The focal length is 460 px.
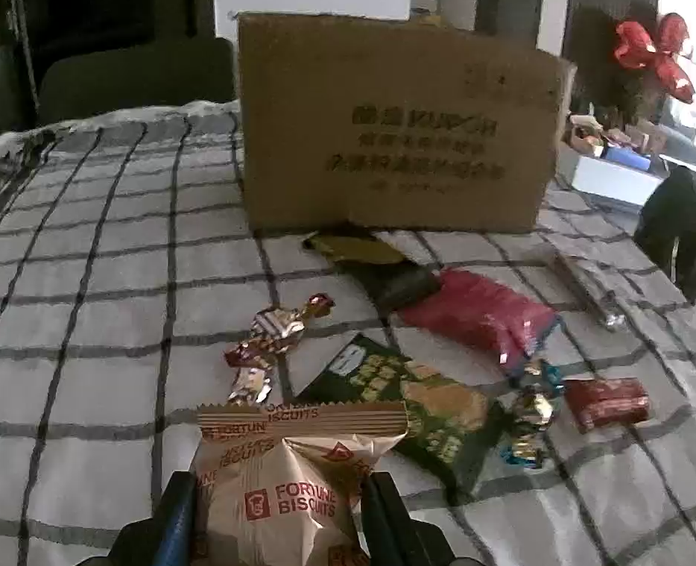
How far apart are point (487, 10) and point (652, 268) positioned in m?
3.382

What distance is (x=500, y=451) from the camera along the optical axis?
0.603 ft

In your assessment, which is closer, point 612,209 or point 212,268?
point 212,268

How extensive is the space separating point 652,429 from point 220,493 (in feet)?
0.758

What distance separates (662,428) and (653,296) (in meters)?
0.146

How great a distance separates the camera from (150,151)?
1.543 ft

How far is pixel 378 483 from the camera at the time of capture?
0.100 meters

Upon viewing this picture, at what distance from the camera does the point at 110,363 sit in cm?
20.5

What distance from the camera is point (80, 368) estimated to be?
199 millimetres

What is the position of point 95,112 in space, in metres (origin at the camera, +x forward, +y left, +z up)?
(0.663, 0.411, 0.311)

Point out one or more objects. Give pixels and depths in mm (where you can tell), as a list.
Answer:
- pink packet (487, 316): 230 mm
- green packet (405, 406)
- checked tablecloth (25, 383): 186 mm
- dark packet (375, 264): 270 mm
- cardboard box (398, 122): 284 mm

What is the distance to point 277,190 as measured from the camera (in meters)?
0.299

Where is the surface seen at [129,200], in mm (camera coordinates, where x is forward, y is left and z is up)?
(359, 184, 77)

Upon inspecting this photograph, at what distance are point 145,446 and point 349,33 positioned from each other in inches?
9.65

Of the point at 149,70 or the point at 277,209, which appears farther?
the point at 149,70

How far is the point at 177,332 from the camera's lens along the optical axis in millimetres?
228

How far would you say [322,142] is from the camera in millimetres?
284
